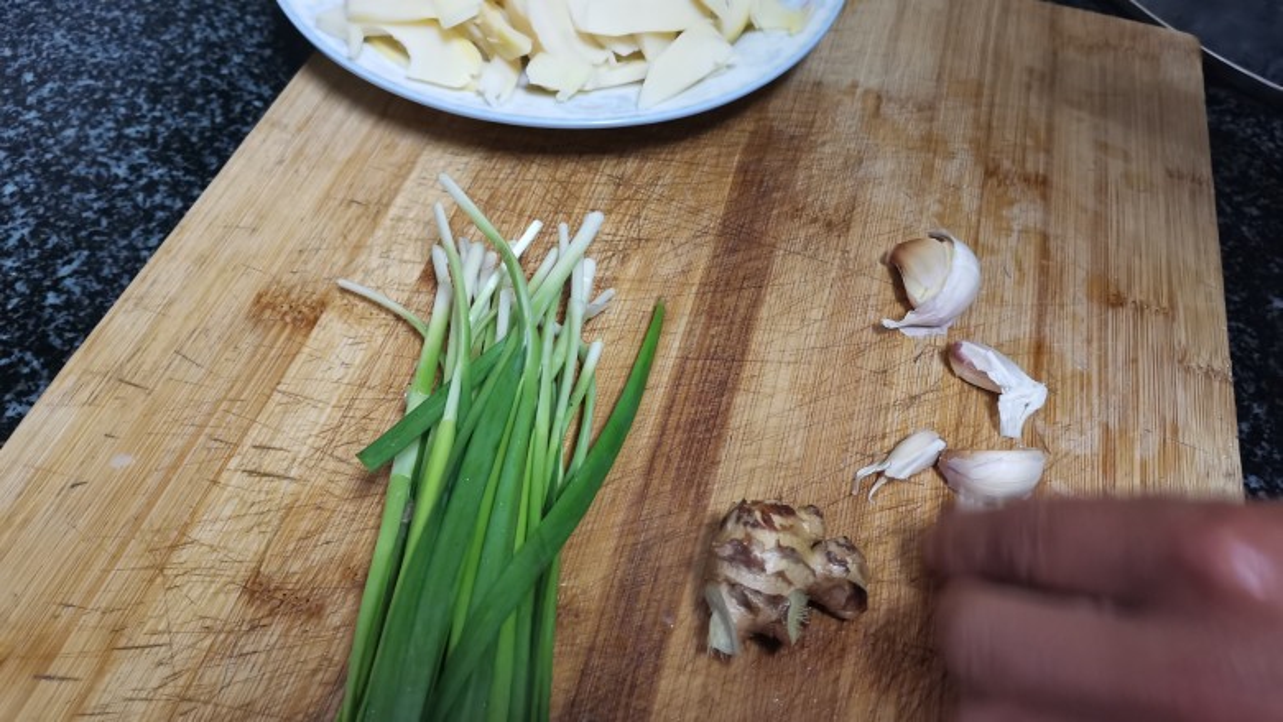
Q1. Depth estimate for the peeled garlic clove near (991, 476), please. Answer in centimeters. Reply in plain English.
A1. The peeled garlic clove near (991, 476) appears at a camera distance of 42.6 cm.

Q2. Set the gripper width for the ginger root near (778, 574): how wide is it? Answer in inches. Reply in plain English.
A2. To grasp the ginger root near (778, 574), the gripper must open about 1.6 in.

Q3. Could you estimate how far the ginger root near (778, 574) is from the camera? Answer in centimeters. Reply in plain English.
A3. In camera coordinates, the ginger root near (778, 574) has a depth of 38.5 cm.

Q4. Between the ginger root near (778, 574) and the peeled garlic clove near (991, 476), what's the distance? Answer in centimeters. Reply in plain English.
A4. The distance of the ginger root near (778, 574) from the peeled garlic clove near (991, 476) is about 8.4 cm.

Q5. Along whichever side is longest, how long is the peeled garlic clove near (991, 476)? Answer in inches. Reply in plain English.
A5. The overall length of the peeled garlic clove near (991, 476) works out to 1.2 in.

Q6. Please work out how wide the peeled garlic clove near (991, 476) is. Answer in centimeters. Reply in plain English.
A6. The width across the peeled garlic clove near (991, 476) works out to 1.7 cm.

